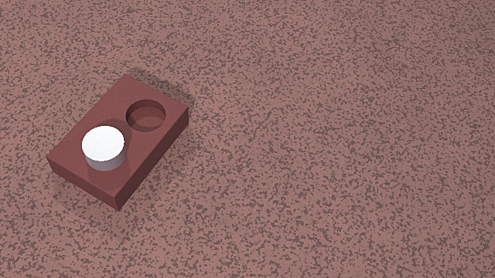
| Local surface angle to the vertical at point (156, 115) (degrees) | 90 |
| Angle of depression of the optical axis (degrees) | 58 |
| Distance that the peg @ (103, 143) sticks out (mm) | 12 |
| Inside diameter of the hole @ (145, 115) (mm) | 26 |
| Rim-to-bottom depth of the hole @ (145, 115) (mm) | 9 |
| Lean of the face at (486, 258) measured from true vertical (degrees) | 90 |
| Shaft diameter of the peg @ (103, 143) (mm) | 24 |
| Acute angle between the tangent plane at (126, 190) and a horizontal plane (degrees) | 89 |
